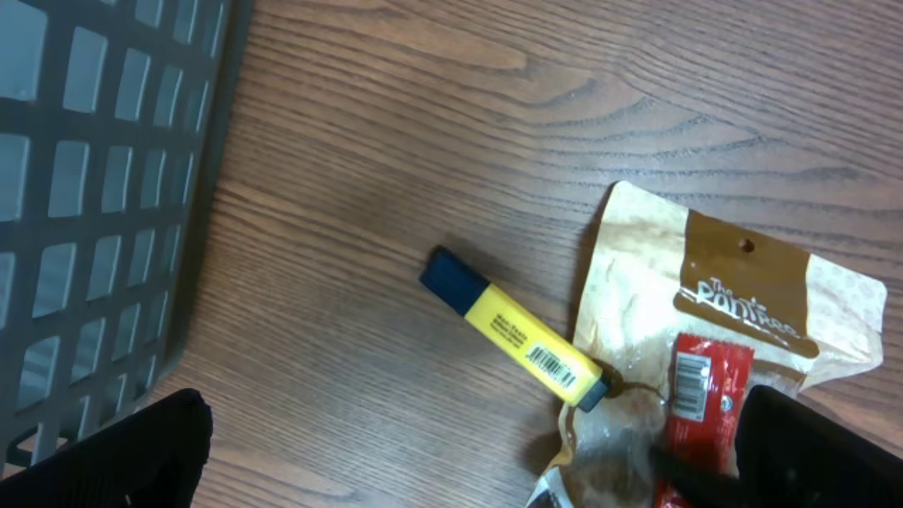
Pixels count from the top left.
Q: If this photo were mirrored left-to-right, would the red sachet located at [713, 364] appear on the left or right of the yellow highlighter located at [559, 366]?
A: left
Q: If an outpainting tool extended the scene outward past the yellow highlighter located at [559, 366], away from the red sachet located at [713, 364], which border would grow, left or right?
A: left
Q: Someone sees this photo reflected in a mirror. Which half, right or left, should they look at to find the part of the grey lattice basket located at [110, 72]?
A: right
